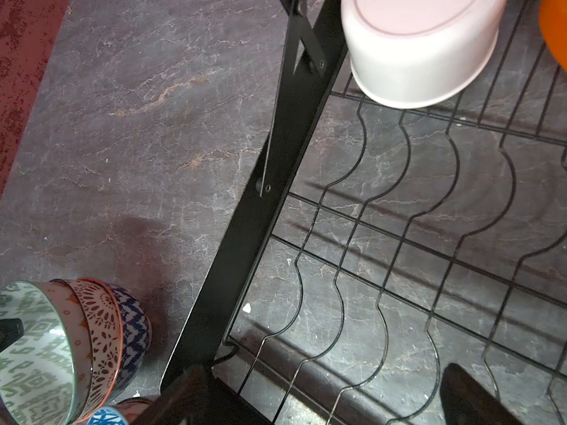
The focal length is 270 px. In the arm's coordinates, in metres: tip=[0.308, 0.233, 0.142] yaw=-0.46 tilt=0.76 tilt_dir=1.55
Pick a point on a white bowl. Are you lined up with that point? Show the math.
White bowl: pixel (420, 45)
Where the gripper would land if lowered vertically: (377, 330)
Error right in the picture: about 0.046 m
Error up in the picture: about 0.161 m
Picture right, in the arm's axes = (cos(yaw), sin(yaw)) = (cos(-0.46), sin(-0.46)) = (0.896, -0.444)
Picture up, in the arm's axes = (-sin(yaw), cos(yaw)) = (0.444, 0.896)
Move = error right * picture right + error up * picture up = 0.046 * (0.896, -0.444) + 0.161 * (0.444, 0.896) = (0.113, 0.124) m
Target = tip + move = (0.308, 0.233) + (0.113, 0.124) = (0.421, 0.357) m
Distance to move = sqrt(0.113^2 + 0.124^2) = 0.168 m
Lined up (within 0.02 m)? 0.168 >= 0.02, so no
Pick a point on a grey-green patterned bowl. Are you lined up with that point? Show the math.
Grey-green patterned bowl: pixel (33, 369)
Where the gripper would land if lowered vertically: (377, 330)
Error right in the picture: about -0.307 m
Error up in the picture: about -0.036 m
Picture right, in the arm's axes = (cos(yaw), sin(yaw)) = (cos(-0.46), sin(-0.46)) = (0.896, -0.444)
Picture up, in the arm's axes = (-sin(yaw), cos(yaw)) = (0.444, 0.896)
Move = error right * picture right + error up * picture up = -0.307 * (0.896, -0.444) + (-0.036) * (0.444, 0.896) = (-0.291, 0.104) m
Target = tip + move = (0.308, 0.233) + (-0.291, 0.104) = (0.017, 0.337) m
Distance to move = sqrt((-0.291)^2 + 0.104^2) = 0.309 m
Lined up (within 0.02 m)? 0.309 >= 0.02, so no
